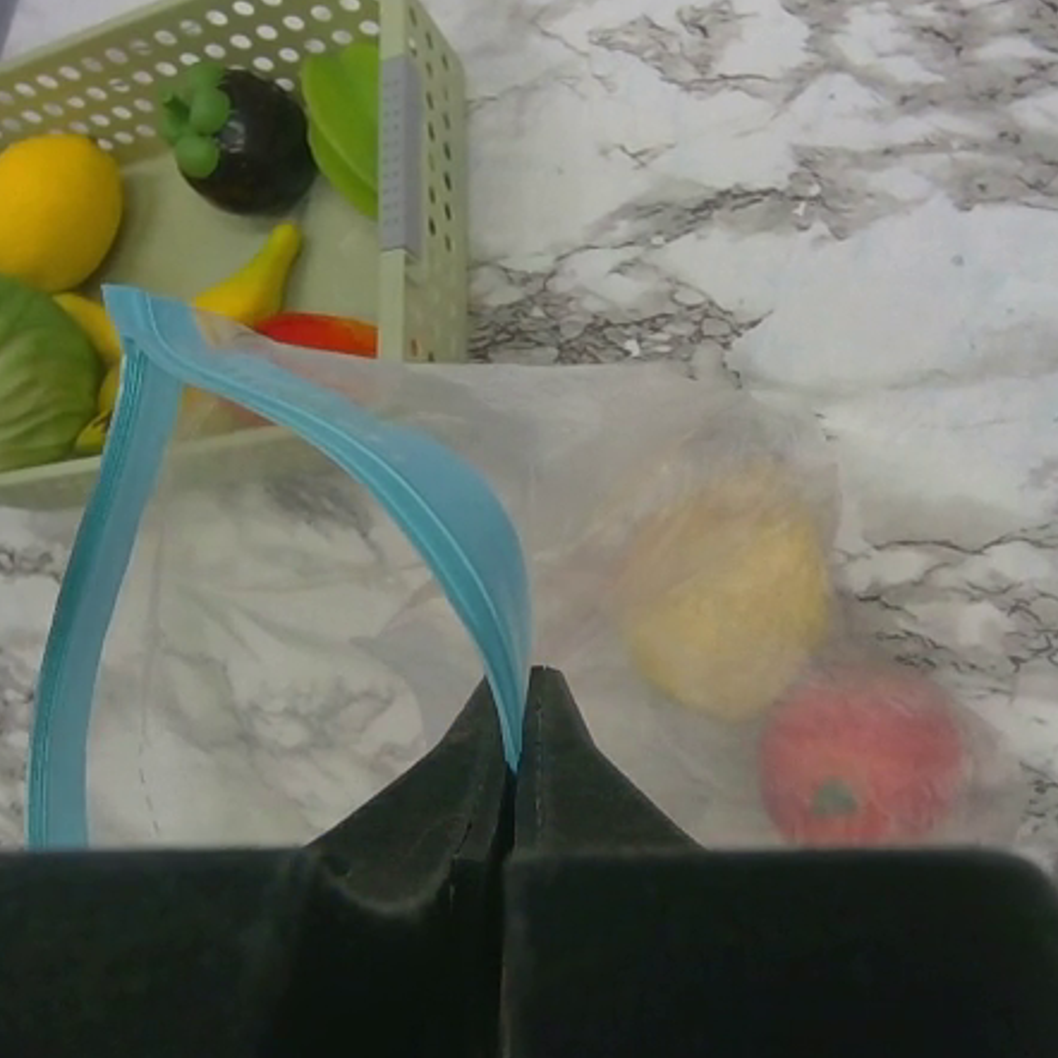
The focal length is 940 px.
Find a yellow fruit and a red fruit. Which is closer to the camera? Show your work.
Yellow fruit: at (46, 211), depth ≈ 46.4 cm
Red fruit: at (865, 745), depth ≈ 32.2 cm
Depths: 32.2 < 46.4
Closer: red fruit
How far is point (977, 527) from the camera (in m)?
0.340
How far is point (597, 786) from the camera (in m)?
0.095
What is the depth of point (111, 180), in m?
0.484
